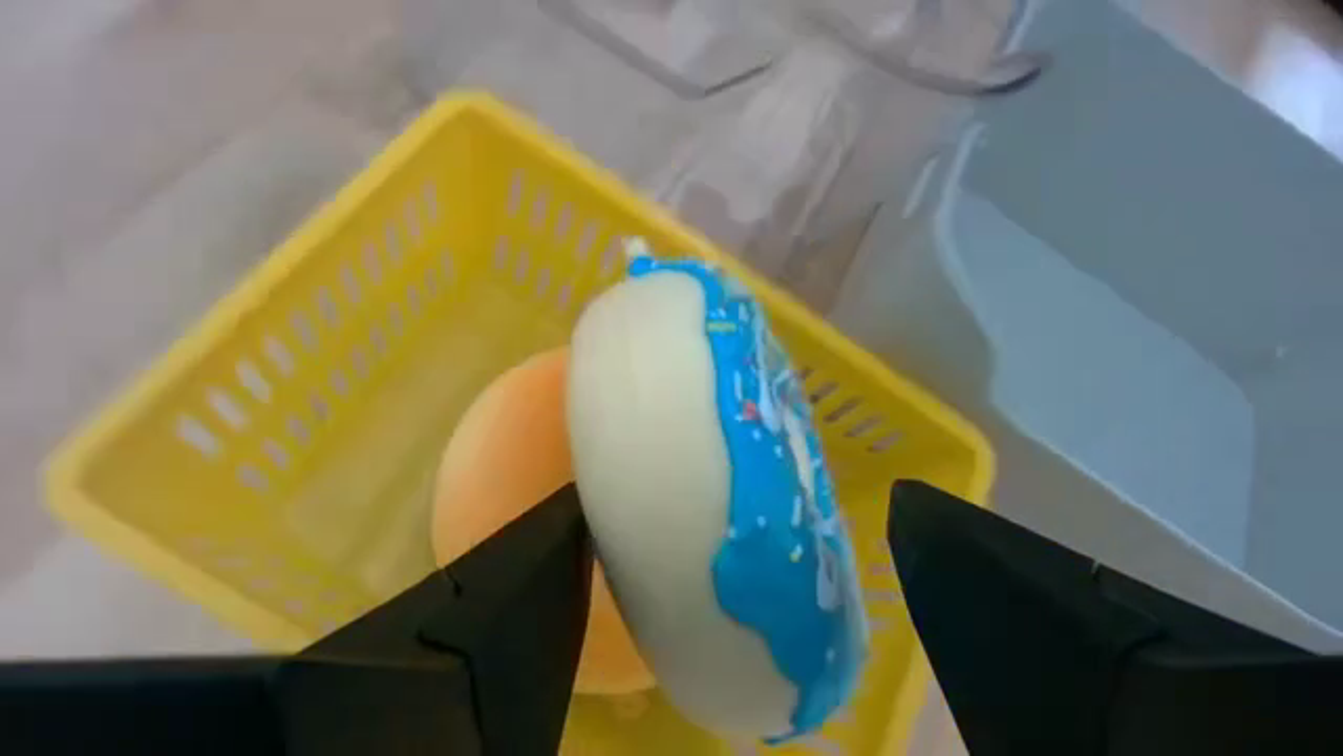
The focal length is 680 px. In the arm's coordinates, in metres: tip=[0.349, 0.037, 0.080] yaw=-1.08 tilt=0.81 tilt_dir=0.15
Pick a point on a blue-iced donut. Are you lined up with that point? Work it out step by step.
Blue-iced donut: pixel (704, 515)
Going straight down, the gripper lands at: (739, 503)
Error right in the image: about -0.015 m
Error up in the image: about -0.008 m
Image right, in the arm's axes = (cos(yaw), sin(yaw)) = (cos(-1.08), sin(-1.08)) = (0.471, -0.882)
Image up, in the arm's axes = (-sin(yaw), cos(yaw)) = (0.882, 0.471)
Move = error right * image right + error up * image up = -0.015 * (0.471, -0.882) + (-0.008) * (0.882, 0.471) = (-0.014, 0.009) m
Goal = tip + move = (0.349, 0.037) + (-0.014, 0.009) = (0.335, 0.046) m
Distance to move = sqrt((-0.014)^2 + 0.009^2) = 0.017 m
Lined up (within 0.02 m)? 0.017 < 0.02, so yes
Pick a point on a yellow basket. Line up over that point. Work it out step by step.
Yellow basket: pixel (275, 439)
Going straight down, the gripper lands at: (739, 503)
Error right in the image: about -0.082 m
Error up in the image: about 0.022 m
Image right, in the arm's axes = (cos(yaw), sin(yaw)) = (cos(-1.08), sin(-1.08)) = (0.471, -0.882)
Image up, in the arm's axes = (-sin(yaw), cos(yaw)) = (0.882, 0.471)
Move = error right * image right + error up * image up = -0.082 * (0.471, -0.882) + 0.022 * (0.882, 0.471) = (-0.019, 0.083) m
Goal = tip + move = (0.349, 0.037) + (-0.019, 0.083) = (0.330, 0.120) m
Distance to move = sqrt((-0.019)^2 + 0.083^2) = 0.085 m
Lined up before moving (within 0.02 m)? 0.085 >= 0.02, so no
